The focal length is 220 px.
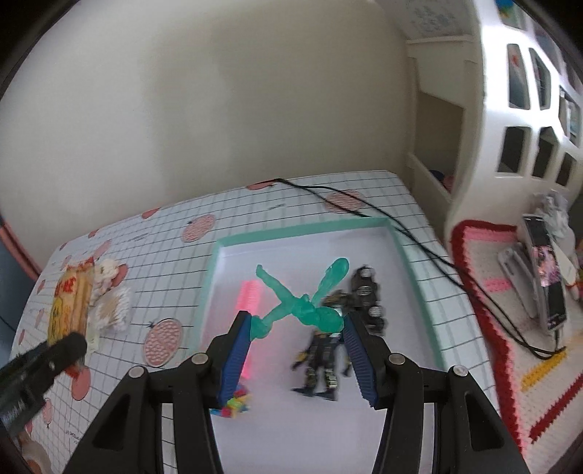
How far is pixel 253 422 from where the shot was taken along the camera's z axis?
0.16 metres

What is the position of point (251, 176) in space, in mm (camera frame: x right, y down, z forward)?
(-107, -197, 514)

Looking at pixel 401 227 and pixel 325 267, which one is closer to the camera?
pixel 325 267

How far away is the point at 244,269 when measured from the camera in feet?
0.93

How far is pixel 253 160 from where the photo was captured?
0.48 meters

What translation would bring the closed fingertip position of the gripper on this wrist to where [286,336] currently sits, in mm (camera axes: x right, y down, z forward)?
(-10, 43, 87)

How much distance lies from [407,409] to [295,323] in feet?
0.59

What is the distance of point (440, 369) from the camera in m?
0.14

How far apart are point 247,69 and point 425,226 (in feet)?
1.44

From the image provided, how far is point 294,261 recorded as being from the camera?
0.28 meters

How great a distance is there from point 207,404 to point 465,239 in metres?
0.33

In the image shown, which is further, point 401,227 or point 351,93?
point 351,93

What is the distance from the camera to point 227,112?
393 millimetres

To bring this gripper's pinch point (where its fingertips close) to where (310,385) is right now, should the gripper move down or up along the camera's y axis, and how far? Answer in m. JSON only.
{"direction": "down", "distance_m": 0.072}

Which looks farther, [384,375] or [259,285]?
[259,285]

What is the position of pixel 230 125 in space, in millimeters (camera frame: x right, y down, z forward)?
(-142, -289, 416)

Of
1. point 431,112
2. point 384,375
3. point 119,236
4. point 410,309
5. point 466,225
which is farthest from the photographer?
point 119,236

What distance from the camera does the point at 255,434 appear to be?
5.98 inches

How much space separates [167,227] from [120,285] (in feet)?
0.50

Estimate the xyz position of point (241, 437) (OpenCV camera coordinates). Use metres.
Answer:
(-0.049, 0.163, 0.151)

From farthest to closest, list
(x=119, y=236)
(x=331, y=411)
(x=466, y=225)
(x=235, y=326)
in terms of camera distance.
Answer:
(x=119, y=236) > (x=466, y=225) > (x=331, y=411) > (x=235, y=326)

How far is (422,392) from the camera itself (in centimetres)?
5.4

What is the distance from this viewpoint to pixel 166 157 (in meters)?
0.46

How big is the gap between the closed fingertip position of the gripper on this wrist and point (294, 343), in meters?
0.09

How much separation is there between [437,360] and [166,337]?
0.977 feet

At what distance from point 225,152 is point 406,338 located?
0.50 meters

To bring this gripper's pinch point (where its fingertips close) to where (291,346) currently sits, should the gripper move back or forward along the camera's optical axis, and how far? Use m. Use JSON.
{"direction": "forward", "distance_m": 0.078}
